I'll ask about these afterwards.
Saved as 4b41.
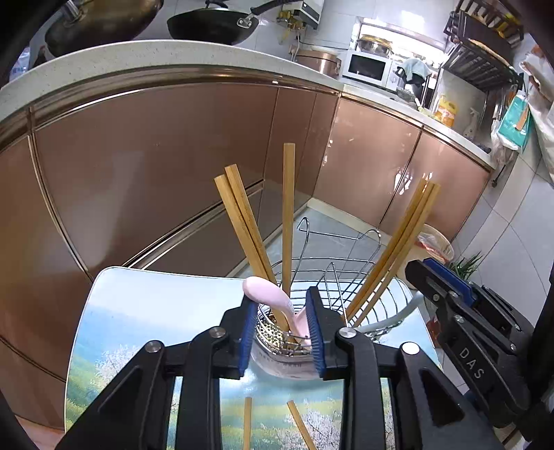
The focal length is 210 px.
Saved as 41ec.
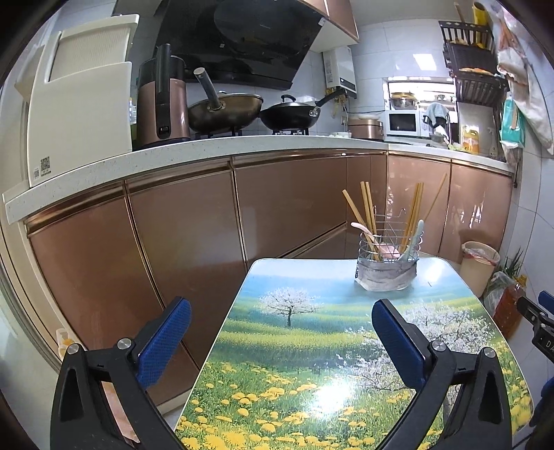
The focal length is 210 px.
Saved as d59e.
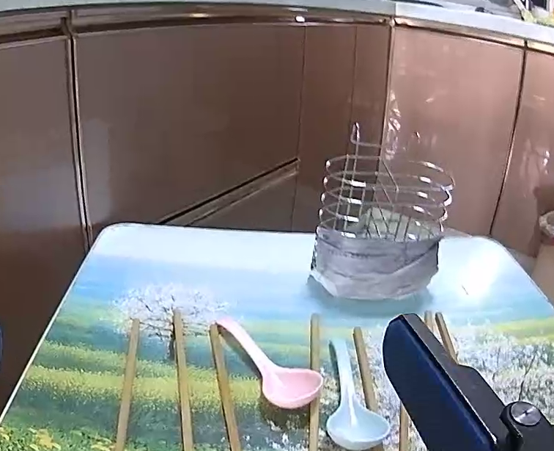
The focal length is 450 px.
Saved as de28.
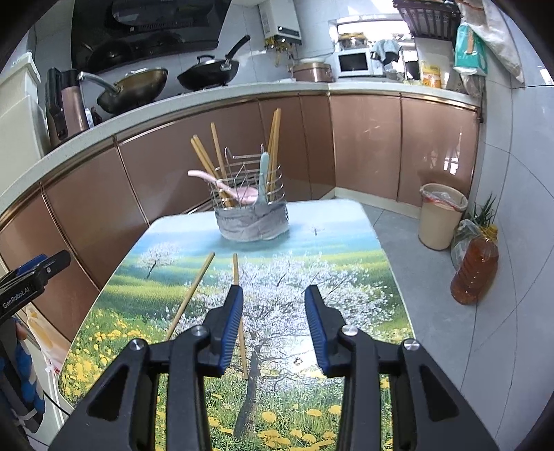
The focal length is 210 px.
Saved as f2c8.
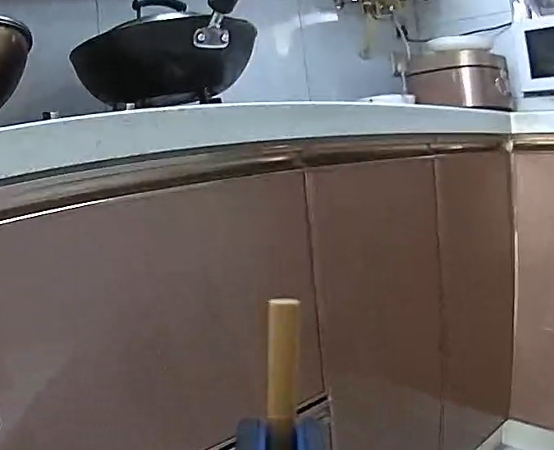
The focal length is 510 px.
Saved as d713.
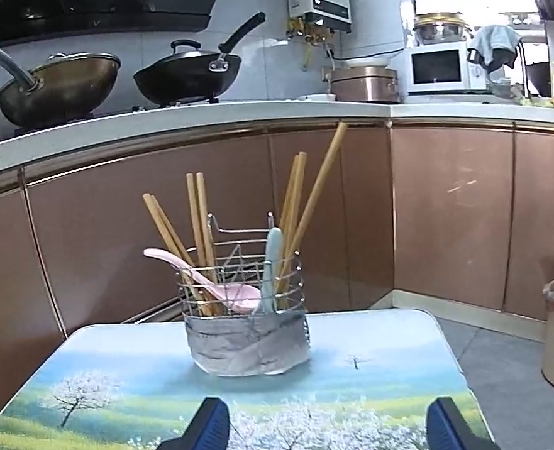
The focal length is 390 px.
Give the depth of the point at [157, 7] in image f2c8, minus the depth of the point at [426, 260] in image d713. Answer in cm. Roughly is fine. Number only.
-52
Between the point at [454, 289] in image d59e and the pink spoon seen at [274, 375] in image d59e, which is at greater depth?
point at [454, 289] in image d59e
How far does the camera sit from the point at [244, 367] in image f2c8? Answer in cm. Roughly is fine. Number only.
55
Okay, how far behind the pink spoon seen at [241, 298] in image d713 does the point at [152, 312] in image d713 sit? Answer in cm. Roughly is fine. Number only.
29
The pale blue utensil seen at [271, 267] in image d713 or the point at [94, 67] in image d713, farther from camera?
point at [94, 67] in image d713
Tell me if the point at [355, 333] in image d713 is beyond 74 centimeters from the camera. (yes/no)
no
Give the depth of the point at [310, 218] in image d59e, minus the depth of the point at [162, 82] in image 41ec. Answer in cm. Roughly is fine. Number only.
85
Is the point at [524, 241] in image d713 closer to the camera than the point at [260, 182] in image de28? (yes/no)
no
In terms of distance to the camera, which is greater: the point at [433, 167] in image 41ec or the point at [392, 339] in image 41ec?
point at [433, 167] in image 41ec
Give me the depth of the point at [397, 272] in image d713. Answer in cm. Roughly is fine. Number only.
142
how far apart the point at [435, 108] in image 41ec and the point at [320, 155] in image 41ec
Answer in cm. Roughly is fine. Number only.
120
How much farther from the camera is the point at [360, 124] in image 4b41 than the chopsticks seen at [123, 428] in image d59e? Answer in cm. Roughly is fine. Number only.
60
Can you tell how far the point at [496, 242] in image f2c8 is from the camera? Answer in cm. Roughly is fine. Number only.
93
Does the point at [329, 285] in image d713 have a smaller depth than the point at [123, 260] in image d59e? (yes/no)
no
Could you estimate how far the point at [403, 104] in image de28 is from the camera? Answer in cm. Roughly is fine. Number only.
79
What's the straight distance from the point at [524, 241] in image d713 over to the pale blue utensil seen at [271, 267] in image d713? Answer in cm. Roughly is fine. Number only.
101
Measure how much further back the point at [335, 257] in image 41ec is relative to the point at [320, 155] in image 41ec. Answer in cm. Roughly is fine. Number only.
24
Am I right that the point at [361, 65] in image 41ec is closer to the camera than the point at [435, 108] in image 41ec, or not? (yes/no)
no
